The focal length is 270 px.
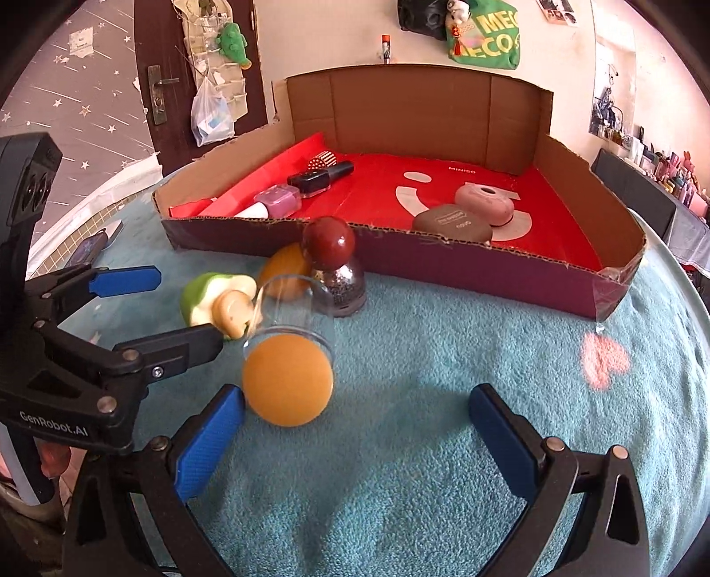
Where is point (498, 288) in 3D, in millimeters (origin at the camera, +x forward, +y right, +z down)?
(143, 83, -12)

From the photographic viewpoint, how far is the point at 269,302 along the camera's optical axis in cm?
12.4

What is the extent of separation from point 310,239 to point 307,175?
0.16 metres

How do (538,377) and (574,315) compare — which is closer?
(538,377)

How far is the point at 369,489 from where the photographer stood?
0.09m

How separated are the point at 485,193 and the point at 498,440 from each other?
188 millimetres

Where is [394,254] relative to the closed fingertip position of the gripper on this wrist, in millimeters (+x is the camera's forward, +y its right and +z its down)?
(16, 20, -65)

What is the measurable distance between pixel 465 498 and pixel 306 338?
90 mm

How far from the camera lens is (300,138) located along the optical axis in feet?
1.15

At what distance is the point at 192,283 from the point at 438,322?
0.451 ft

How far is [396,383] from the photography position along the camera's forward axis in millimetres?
118

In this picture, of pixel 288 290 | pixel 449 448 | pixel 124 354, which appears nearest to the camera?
pixel 124 354

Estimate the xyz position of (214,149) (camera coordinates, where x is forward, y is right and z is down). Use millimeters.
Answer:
(222, -149, -167)

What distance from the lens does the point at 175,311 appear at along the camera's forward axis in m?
0.16

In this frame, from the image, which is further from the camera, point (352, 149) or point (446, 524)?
point (352, 149)

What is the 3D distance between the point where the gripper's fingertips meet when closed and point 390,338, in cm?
2.7

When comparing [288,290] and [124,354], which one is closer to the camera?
[124,354]

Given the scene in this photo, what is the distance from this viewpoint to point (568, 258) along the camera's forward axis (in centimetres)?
16.0

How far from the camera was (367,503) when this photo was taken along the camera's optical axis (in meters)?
0.08

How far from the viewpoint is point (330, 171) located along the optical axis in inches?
10.18

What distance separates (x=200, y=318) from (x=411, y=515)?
0.13 metres

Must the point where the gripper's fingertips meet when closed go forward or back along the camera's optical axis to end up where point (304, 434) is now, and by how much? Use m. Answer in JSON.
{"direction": "back", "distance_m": 0.025}

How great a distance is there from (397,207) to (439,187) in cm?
7.3

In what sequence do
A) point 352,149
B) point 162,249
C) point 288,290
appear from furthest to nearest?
point 352,149
point 162,249
point 288,290

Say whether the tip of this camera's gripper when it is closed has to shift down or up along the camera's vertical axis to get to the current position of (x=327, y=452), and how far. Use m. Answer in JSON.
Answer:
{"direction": "down", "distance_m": 0.022}

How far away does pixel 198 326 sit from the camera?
105mm

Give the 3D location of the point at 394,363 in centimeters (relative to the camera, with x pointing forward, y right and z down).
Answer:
(12.6, 1.8, 2.6)
